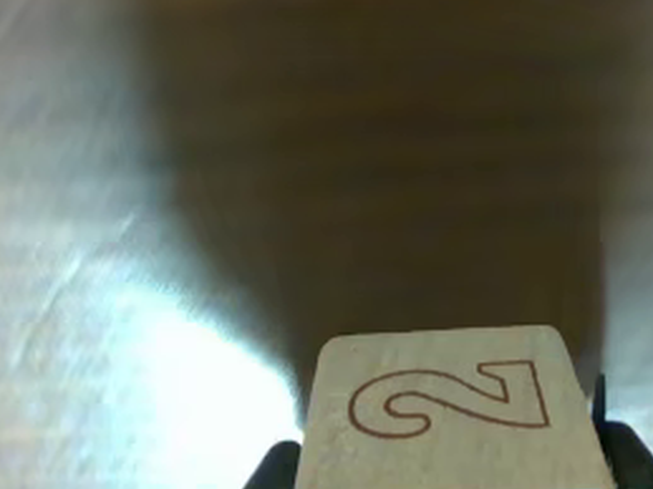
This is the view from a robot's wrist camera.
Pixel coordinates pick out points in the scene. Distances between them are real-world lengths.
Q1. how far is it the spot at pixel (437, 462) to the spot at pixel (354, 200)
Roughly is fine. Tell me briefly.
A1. About 1 inch, straight-line.

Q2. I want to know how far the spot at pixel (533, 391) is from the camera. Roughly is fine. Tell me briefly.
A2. Looks like 4 inches.

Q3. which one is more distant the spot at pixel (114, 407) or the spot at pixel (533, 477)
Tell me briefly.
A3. The spot at pixel (114, 407) is deeper.

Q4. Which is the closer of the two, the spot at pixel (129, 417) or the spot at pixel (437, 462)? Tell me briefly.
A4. The spot at pixel (437, 462) is closer.

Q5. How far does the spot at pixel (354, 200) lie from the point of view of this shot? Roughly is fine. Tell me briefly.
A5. It's 4 inches away.

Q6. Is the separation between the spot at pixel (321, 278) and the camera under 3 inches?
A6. no

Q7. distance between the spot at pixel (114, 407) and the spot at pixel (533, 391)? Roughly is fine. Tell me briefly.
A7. Looks like 2 inches.

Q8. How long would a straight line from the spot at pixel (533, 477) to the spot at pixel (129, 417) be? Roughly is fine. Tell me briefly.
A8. My estimate is 2 inches.

